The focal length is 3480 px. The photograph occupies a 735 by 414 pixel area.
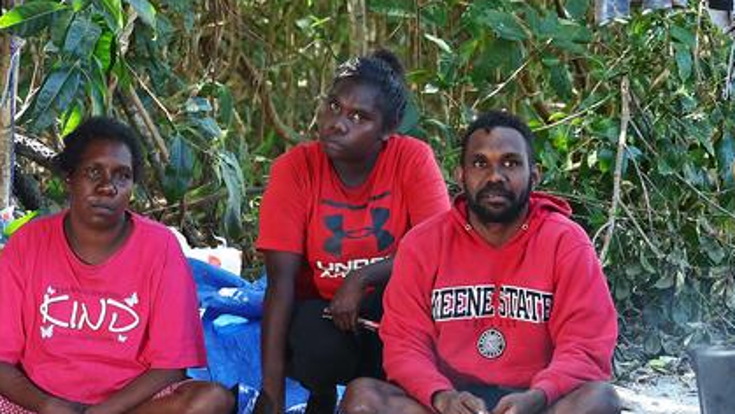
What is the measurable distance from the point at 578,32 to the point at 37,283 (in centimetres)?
442

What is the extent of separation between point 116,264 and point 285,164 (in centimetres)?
69

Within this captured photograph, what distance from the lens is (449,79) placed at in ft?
50.6

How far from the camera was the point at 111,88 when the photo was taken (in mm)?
13039

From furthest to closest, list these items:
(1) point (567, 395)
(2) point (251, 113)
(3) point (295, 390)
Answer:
(2) point (251, 113)
(3) point (295, 390)
(1) point (567, 395)

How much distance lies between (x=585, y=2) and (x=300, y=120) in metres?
4.22

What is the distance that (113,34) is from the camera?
11.3 meters

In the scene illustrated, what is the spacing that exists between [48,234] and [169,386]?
61 centimetres

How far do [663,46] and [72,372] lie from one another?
17.7 feet

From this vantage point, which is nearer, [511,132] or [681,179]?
[511,132]

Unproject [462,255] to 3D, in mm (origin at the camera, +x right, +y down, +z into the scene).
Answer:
(279, 142, 10250)

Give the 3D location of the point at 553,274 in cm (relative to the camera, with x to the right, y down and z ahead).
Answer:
(54, 20, 1006)

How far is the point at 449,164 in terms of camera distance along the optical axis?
15317 millimetres

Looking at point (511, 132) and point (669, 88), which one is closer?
point (511, 132)

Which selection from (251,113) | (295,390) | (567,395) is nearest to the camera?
(567,395)

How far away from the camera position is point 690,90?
1550 centimetres

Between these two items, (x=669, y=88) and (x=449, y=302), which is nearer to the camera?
(x=449, y=302)

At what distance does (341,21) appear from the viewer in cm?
1840

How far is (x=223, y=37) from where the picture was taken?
17.4 metres

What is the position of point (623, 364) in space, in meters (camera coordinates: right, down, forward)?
(1.07, 0.65, 14.49)

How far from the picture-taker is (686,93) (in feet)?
50.0

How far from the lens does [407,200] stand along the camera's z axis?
10.9 meters

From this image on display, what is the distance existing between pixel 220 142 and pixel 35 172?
1856 millimetres
